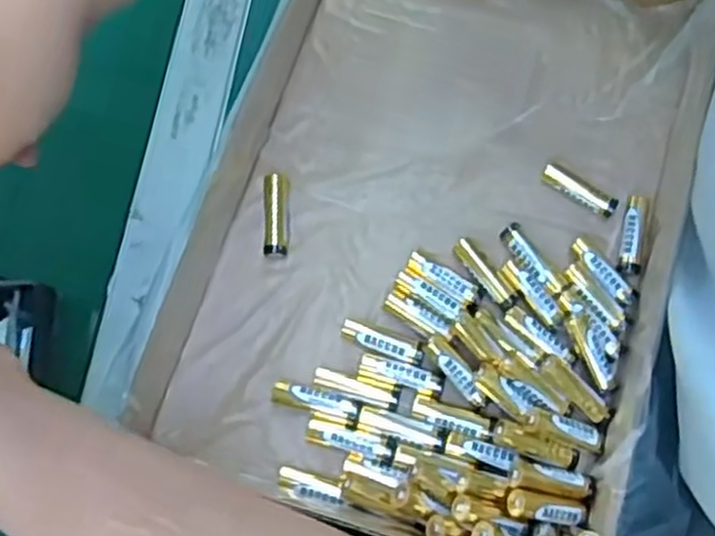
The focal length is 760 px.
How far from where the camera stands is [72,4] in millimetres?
317

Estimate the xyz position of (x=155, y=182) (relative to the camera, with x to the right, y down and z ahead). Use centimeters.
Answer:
(-12.2, -5.3, 48.2)

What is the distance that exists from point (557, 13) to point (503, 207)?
0.141 m

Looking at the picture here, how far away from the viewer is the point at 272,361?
0.450 meters

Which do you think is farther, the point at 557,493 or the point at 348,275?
the point at 348,275

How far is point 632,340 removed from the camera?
16.81 inches

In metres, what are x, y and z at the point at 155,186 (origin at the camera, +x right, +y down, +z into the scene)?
(-0.122, -0.050, 0.480)

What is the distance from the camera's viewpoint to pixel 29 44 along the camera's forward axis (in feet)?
1.029

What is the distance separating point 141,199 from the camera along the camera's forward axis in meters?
0.482

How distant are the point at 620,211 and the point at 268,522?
0.878ft

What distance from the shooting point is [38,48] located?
0.315 m

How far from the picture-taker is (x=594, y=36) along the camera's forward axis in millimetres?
483

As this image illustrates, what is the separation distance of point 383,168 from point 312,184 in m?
0.045

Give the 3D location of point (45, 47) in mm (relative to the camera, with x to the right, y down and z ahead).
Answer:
(-124, -89, 317)

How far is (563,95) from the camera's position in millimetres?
476

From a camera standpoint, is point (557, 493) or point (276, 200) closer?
point (557, 493)

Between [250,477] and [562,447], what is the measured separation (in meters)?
0.172

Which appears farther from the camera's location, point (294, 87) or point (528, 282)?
point (294, 87)

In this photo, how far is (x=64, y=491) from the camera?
0.331 metres

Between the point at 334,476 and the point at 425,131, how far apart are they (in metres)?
0.213

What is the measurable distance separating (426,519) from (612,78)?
294mm
